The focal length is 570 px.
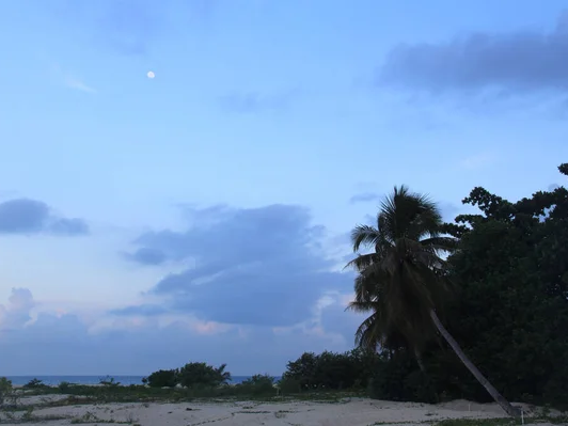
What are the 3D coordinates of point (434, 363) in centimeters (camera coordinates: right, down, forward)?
(700, 703, 2649)

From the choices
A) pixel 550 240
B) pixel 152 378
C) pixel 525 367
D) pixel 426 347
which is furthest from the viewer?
pixel 152 378

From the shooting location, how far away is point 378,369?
28.7 m

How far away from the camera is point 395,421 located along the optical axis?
1841 cm

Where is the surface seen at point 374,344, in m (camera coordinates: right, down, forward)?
(4.27, 6.22, 26.88)

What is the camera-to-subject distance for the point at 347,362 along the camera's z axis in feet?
134

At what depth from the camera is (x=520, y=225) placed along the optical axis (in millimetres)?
25983

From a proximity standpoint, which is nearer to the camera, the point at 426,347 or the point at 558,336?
the point at 558,336

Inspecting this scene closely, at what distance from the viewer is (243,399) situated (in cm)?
3005

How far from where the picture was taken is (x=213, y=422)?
60.7 ft

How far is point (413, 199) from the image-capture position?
23.6 metres

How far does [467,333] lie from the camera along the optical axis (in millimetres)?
26329

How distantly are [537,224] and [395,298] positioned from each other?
654 cm

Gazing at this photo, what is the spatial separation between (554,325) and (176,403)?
17380mm

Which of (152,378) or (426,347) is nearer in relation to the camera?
(426,347)

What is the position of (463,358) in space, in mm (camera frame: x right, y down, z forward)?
(6997, 5648, 22087)

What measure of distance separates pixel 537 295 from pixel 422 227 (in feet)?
16.7

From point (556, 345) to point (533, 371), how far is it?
381 centimetres

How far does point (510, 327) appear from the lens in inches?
959

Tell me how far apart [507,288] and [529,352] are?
120 inches

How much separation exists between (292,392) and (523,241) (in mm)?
18054

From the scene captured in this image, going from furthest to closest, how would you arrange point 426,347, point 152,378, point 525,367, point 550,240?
point 152,378, point 426,347, point 525,367, point 550,240

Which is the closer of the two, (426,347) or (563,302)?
(563,302)
